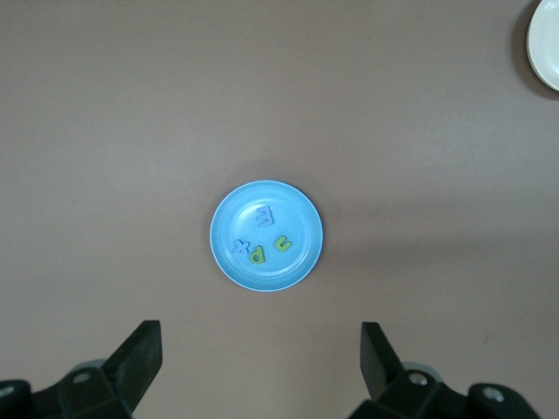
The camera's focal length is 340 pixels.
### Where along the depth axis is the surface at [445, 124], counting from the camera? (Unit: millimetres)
I'd say 610 mm.

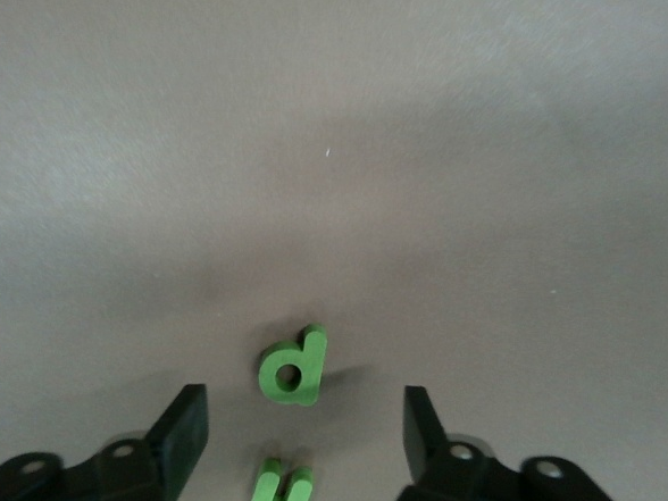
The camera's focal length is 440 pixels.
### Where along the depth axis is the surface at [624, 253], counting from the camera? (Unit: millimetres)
I'd say 178 mm.

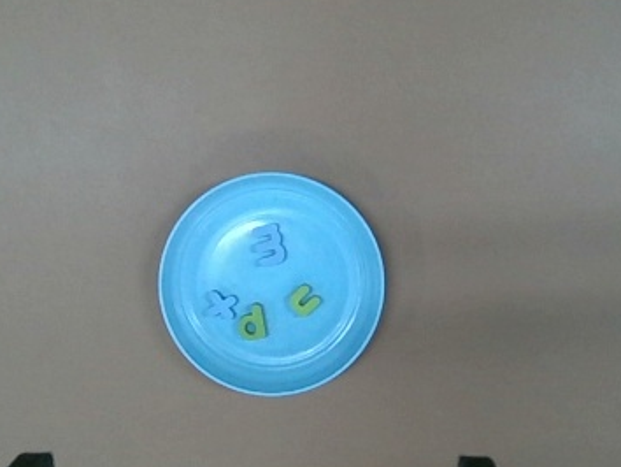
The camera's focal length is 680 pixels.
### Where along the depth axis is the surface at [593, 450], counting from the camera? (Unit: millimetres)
I'd say 646 mm.

